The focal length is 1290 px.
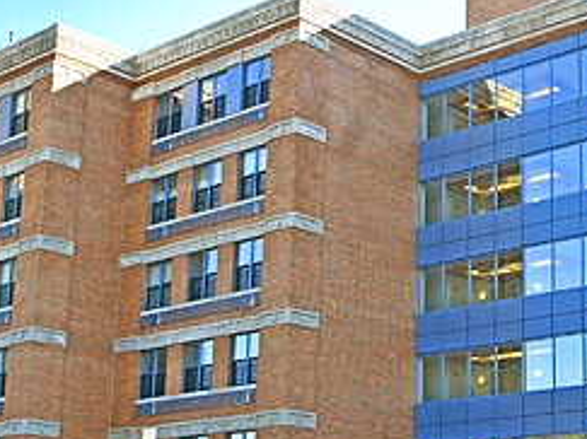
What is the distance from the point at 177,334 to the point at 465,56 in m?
14.3

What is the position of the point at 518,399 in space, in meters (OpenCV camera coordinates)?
(7.26, 5.84, 41.25)

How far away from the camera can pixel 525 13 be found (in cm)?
4446

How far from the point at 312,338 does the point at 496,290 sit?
6.63 m

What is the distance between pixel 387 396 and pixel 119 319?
35.4ft

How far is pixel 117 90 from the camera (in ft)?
166

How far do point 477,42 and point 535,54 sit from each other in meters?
2.80

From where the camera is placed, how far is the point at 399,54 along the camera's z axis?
156 feet

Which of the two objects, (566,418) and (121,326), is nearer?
(566,418)

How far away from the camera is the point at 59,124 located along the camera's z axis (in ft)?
159

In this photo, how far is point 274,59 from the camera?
4500cm

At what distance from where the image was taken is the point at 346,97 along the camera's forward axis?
149ft

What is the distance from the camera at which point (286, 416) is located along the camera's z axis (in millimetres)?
40686

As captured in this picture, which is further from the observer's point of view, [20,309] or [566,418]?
[20,309]

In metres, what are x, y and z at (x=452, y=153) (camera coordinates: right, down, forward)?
(5.71, -2.40, 46.18)

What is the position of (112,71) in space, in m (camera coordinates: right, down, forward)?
(-6.77, -5.60, 50.33)

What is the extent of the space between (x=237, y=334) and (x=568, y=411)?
1133 centimetres

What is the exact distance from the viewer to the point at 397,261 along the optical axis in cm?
4576

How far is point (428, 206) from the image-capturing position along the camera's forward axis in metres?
47.1

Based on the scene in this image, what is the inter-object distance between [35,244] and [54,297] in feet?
6.57
